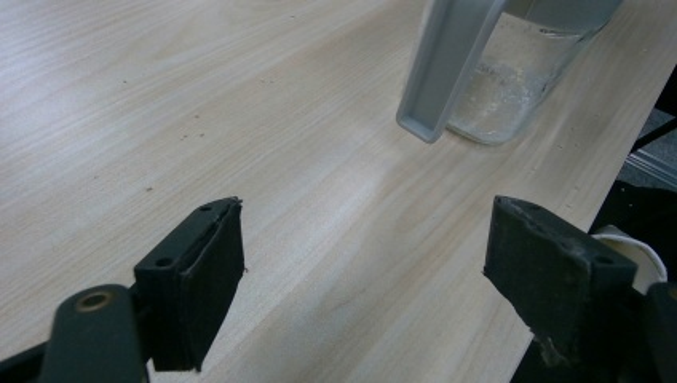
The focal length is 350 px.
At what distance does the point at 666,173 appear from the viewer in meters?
1.159

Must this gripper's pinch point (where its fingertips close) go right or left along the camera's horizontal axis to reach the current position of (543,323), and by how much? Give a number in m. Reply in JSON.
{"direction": "right", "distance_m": 0.036}

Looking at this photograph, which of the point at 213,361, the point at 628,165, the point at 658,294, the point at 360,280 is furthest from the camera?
the point at 628,165

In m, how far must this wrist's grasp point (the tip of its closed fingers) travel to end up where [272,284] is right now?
0.052

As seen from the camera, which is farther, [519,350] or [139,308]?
[519,350]

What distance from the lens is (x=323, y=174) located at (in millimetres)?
168

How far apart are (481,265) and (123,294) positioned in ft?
0.438

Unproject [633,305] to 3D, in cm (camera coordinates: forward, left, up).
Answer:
(6.3, -5.4, -2.1)

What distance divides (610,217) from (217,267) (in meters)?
0.332

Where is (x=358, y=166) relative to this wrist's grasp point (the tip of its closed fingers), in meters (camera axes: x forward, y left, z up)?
(0.059, 0.000, 0.020)

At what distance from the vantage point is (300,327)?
129 millimetres

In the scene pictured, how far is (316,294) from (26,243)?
4.63 inches

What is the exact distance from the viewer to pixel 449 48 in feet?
0.416

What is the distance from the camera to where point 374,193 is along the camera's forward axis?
16.5 cm

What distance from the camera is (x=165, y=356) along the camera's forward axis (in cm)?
6.5

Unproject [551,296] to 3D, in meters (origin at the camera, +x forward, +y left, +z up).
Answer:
(0.074, -0.046, -0.022)

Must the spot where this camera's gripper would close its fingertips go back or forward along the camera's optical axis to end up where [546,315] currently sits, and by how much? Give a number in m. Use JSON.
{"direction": "back", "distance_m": 0.038}

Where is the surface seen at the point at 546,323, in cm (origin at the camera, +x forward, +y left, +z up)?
(7.5, -4.6, -2.9)

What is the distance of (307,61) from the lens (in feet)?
0.706

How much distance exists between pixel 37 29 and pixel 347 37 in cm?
19.0

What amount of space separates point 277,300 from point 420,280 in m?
0.059

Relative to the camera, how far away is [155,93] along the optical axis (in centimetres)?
18.8

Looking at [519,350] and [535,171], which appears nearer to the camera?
[519,350]

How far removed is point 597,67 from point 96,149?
1.029ft

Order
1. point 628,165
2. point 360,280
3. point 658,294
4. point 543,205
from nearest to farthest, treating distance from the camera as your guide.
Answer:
point 658,294
point 360,280
point 543,205
point 628,165

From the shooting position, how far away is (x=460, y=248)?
0.153 metres

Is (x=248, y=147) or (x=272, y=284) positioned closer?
(x=272, y=284)
